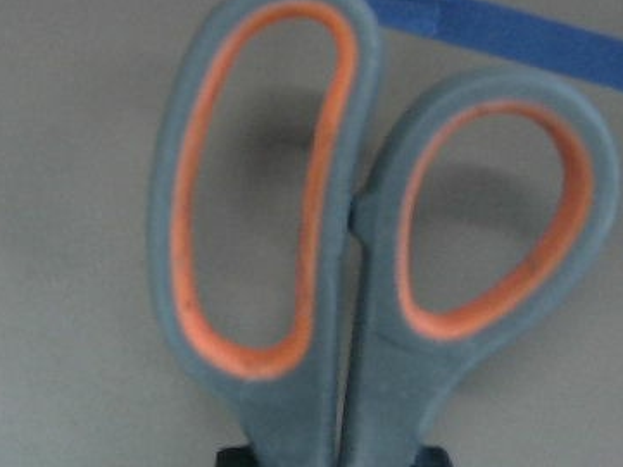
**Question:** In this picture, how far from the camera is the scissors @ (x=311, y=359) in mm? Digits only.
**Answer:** 149

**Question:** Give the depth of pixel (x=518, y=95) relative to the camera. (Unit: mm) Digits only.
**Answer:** 165

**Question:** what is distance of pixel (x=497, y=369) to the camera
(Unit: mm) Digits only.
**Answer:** 182

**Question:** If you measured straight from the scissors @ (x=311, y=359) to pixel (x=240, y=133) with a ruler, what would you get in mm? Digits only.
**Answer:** 48

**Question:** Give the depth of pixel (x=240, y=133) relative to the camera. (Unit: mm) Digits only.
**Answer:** 163

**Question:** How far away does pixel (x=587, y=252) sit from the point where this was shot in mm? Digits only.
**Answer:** 176

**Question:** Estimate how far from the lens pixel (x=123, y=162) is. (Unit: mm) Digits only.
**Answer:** 162

